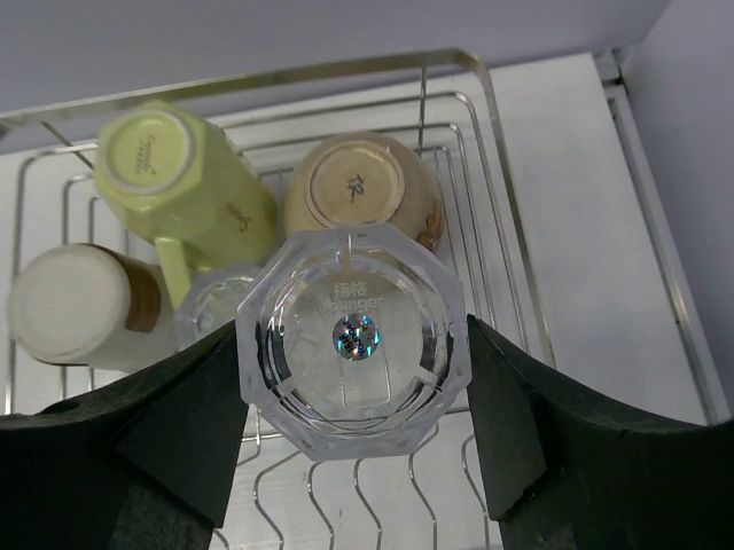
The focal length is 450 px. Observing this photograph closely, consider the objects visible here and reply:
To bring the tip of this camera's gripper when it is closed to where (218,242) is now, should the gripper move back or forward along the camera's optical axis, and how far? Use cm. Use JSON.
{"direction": "forward", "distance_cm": 11.0}

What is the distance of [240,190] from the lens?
259 millimetres

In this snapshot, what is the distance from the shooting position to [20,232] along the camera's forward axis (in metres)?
0.368

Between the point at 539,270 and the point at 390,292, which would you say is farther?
the point at 539,270

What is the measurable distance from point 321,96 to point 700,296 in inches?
13.61

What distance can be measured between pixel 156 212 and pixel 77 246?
5.9 centimetres

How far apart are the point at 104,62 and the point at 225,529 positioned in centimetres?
33.0

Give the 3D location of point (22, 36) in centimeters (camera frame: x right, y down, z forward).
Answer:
(-21.1, -14.1, 26.6)

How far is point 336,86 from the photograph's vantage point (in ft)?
1.232

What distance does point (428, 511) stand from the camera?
310 millimetres

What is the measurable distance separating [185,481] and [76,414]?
0.032 meters

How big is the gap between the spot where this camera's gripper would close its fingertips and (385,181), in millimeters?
139

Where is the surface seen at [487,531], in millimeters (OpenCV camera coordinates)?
(76, 176, 305)

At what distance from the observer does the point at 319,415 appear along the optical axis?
0.387 feet

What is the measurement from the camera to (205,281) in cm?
24.1

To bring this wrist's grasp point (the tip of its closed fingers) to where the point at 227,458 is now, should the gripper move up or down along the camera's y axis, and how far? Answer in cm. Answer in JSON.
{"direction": "down", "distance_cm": 3.1}

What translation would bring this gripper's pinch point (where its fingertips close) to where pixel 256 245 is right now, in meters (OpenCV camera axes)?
(-0.073, -0.036, 0.145)

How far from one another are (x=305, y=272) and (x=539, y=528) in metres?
0.079

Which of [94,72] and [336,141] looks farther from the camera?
[94,72]

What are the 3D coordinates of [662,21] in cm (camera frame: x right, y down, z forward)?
(22.4, -19.7, 34.9)

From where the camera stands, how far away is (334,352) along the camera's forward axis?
121 millimetres

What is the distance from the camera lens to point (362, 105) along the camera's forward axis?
0.377 metres

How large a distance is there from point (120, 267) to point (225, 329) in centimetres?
15.0

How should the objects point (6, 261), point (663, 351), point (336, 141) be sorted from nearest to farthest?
1. point (336, 141)
2. point (663, 351)
3. point (6, 261)

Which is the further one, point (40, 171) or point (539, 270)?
point (40, 171)

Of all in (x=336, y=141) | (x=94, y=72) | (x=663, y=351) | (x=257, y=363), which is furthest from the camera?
(x=663, y=351)

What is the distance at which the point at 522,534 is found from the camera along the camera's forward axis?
0.089 m
